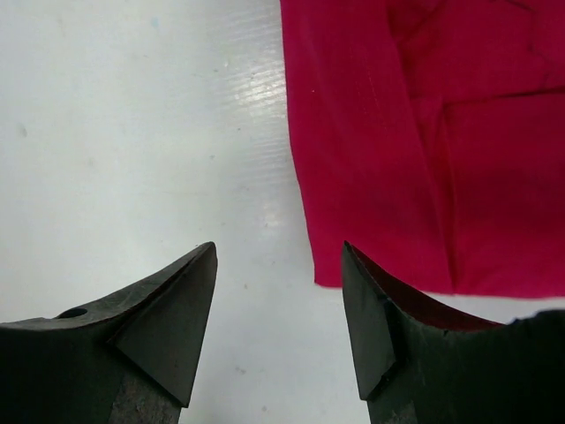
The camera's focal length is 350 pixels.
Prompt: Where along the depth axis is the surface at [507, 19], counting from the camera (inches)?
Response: 6

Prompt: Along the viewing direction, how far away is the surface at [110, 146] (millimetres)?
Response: 267

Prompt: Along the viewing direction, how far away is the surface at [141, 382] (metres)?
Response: 0.08

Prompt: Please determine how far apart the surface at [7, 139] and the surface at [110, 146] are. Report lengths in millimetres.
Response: 124

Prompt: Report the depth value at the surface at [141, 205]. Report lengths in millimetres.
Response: 274

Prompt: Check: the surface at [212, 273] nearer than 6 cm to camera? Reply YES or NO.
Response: NO.

